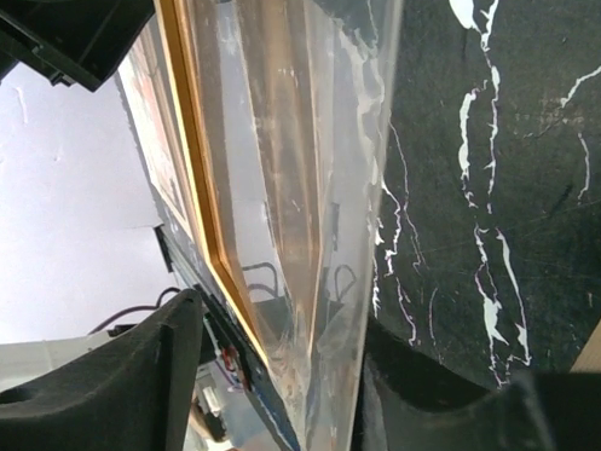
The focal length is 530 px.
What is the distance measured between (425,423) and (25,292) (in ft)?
3.22

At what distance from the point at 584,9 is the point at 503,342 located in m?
0.10

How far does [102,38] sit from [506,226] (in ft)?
0.92

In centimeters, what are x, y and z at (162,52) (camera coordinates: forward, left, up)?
(43.0, 11.3, 14.2)

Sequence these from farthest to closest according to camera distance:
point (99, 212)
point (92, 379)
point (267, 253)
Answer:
point (99, 212), point (267, 253), point (92, 379)

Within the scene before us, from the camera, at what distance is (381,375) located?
0.08 meters

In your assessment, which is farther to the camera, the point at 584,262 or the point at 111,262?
the point at 111,262

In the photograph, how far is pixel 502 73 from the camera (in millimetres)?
132

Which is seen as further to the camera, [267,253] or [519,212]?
[267,253]

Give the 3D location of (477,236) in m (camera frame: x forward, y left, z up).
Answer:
(0.163, -0.054, -0.003)

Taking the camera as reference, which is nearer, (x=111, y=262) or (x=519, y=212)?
(x=519, y=212)

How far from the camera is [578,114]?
117mm

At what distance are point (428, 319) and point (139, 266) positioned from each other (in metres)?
0.85

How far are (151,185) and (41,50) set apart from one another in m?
0.54

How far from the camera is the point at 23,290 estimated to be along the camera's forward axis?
895 millimetres

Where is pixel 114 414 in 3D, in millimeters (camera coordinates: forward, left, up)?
(75, 27, -27)

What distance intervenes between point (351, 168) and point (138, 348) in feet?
0.46

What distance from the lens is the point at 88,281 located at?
0.94 m

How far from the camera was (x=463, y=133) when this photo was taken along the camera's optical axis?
6.01 inches

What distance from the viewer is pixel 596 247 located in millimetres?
125

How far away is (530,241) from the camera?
14.3 cm

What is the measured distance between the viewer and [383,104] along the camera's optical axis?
0.18 metres

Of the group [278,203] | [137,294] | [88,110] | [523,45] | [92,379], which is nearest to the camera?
[92,379]
